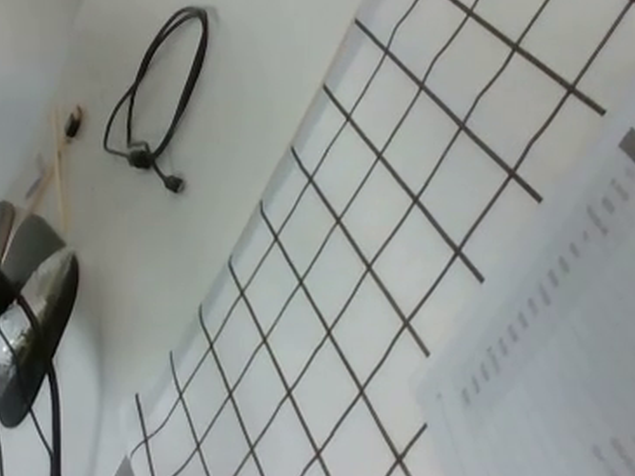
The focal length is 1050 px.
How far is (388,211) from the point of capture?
0.544 meters

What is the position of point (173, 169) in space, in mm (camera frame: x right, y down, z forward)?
(-105, -50, 766)

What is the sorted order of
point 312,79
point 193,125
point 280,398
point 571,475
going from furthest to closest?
point 193,125
point 312,79
point 280,398
point 571,475

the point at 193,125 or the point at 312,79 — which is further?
the point at 193,125

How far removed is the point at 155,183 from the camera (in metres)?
0.783

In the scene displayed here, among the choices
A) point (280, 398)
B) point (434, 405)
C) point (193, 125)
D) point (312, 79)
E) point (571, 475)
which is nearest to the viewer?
point (571, 475)

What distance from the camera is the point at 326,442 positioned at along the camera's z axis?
48.8cm

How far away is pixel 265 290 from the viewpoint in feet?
1.950

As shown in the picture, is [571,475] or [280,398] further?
[280,398]

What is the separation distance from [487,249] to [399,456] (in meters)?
0.099

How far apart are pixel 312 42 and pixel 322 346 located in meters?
0.212

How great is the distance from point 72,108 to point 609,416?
0.766 metres

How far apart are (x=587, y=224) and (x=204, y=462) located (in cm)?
26.2

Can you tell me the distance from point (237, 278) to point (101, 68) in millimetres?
430

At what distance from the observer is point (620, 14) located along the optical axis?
45.5 cm

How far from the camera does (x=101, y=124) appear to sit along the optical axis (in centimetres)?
93.4

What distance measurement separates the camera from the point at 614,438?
35.4 centimetres

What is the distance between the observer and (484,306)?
17.66 inches

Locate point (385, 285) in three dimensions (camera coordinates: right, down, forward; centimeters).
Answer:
(3.3, 2.4, 52.1)

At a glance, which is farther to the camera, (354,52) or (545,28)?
(354,52)

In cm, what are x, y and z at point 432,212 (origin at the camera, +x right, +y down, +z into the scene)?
(5.5, -1.2, 51.4)

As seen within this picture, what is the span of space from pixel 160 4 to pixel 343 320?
463mm

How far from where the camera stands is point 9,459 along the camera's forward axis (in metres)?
0.826
